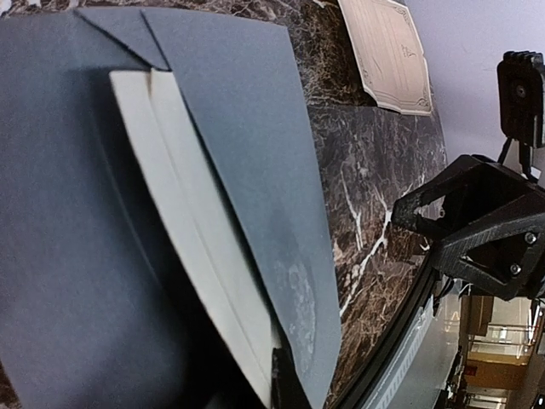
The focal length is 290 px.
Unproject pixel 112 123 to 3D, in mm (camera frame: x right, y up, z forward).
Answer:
(-58, 31, 97)

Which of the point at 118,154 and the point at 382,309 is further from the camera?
the point at 382,309

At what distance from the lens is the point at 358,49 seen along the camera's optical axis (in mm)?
245

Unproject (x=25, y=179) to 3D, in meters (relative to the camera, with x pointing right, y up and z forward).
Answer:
(-0.080, 0.009, 0.075)

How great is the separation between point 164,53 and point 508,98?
191 millimetres

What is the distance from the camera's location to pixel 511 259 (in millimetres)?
127

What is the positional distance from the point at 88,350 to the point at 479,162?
9.33 inches

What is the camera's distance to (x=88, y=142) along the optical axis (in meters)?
0.091

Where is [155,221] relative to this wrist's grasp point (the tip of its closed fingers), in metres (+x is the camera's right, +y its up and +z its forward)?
(-0.045, 0.048, 0.017)

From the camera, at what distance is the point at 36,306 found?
0.245ft

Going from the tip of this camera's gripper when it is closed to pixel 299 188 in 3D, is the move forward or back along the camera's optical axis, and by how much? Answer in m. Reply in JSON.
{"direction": "forward", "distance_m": 0.077}

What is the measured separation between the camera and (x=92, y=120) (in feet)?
0.301

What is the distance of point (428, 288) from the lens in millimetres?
395

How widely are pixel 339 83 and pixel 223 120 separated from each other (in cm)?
14.2

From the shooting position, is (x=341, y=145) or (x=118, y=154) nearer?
(x=118, y=154)

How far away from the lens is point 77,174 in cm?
8.8

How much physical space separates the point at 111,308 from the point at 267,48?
0.159 m

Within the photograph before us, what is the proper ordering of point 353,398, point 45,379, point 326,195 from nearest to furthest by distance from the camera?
point 45,379 < point 326,195 < point 353,398

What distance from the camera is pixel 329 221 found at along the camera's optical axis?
0.662 ft

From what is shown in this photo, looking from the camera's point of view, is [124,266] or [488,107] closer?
[124,266]

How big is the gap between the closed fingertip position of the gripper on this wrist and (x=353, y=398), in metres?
0.204

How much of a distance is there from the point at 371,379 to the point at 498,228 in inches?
8.72

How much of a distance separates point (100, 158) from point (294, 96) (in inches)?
4.78

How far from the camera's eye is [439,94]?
0.556 meters

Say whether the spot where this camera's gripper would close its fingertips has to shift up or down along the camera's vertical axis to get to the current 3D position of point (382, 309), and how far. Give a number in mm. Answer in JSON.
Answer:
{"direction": "down", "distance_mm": 51}

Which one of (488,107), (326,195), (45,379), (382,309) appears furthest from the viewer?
(488,107)

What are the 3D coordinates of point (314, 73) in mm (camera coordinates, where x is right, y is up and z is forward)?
(37, 98, 200)
